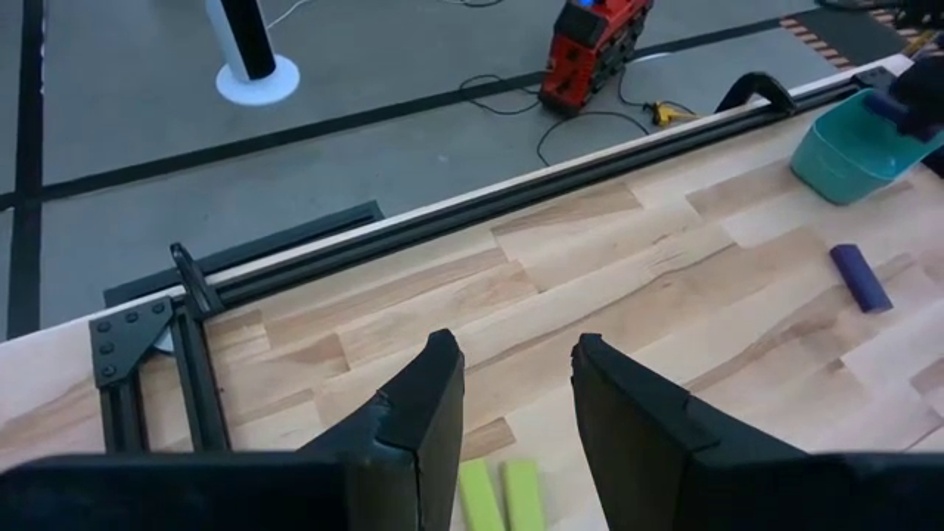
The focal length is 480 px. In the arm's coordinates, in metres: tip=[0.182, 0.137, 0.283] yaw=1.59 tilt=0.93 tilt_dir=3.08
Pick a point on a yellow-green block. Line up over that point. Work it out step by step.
Yellow-green block: at (477, 493)
Spot straight below the gripper: (447, 510)
Error right in the picture ≈ 0.021 m
Error up in the picture ≈ 0.012 m
Picture right, in the arm's axes = (cos(yaw), sin(yaw)) = (cos(1.59), sin(1.59)) = (-0.019, 1.000)
Picture up, in the arm's axes = (-sin(yaw), cos(yaw)) = (-1.000, -0.019)
Move = error right * picture right + error up * picture up = 0.021 * (-0.019, 1.000) + 0.012 * (-1.000, -0.019) = (-0.012, 0.021) m
Target = tip + move = (0.182, 0.137) + (-0.012, 0.021) = (0.170, 0.158) m
Distance to move = sqrt((-0.012)^2 + 0.021^2) = 0.024 m
Lined up already (within 0.02 m)? 0.024 >= 0.02, so no
